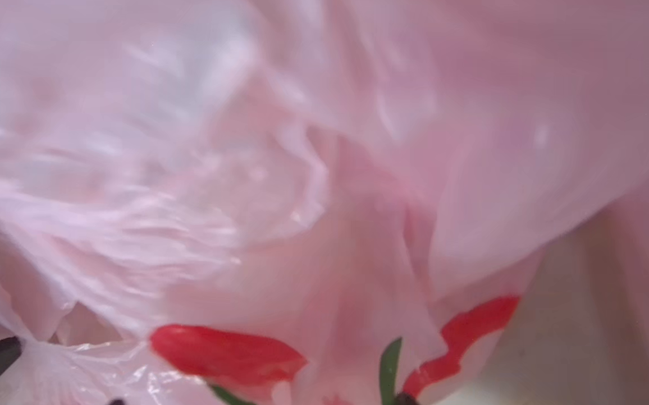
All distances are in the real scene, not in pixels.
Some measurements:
how far apart point (560, 268) and point (564, 277)
~0.3 centimetres
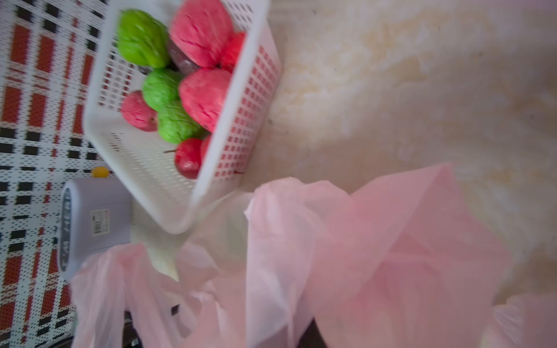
how far apart point (95, 89) and point (66, 132)
~21.9 centimetres
